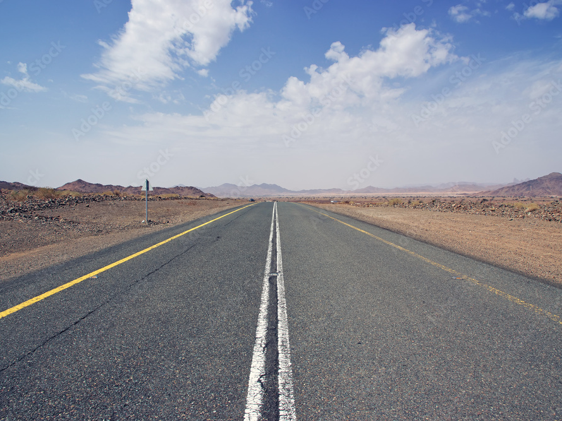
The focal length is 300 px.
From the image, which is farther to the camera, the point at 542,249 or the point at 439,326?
the point at 542,249

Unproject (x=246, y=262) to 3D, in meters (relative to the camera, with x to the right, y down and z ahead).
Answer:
(-0.78, 1.20, 6.80)

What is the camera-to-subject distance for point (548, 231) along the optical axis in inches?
514

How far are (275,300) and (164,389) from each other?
217 cm

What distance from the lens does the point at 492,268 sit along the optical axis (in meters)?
6.50

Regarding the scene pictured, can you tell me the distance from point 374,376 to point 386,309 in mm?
1645

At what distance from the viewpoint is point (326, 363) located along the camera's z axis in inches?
106

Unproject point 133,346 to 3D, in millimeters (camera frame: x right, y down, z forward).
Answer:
(-1472, 1358, 2966)

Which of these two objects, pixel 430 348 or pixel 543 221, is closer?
pixel 430 348

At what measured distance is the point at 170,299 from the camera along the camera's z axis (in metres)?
4.31

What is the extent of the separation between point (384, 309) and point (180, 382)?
2.74 metres

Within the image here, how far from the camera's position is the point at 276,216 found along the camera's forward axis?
2079 cm

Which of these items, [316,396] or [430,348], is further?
[430,348]

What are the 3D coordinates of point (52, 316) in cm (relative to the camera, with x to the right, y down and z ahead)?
(-282, 131, 364)

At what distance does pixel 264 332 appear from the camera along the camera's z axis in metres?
3.29

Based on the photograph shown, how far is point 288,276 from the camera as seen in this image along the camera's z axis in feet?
18.6

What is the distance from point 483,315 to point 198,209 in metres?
30.8

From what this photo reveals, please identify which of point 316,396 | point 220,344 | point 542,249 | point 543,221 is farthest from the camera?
point 543,221

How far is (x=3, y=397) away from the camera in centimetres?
218

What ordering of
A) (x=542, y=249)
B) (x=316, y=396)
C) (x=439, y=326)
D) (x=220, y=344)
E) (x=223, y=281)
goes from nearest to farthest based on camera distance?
1. (x=316, y=396)
2. (x=220, y=344)
3. (x=439, y=326)
4. (x=223, y=281)
5. (x=542, y=249)

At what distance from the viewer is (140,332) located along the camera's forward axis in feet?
10.7

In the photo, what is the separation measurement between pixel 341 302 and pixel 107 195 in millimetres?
33479

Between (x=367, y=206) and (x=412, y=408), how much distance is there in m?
40.9
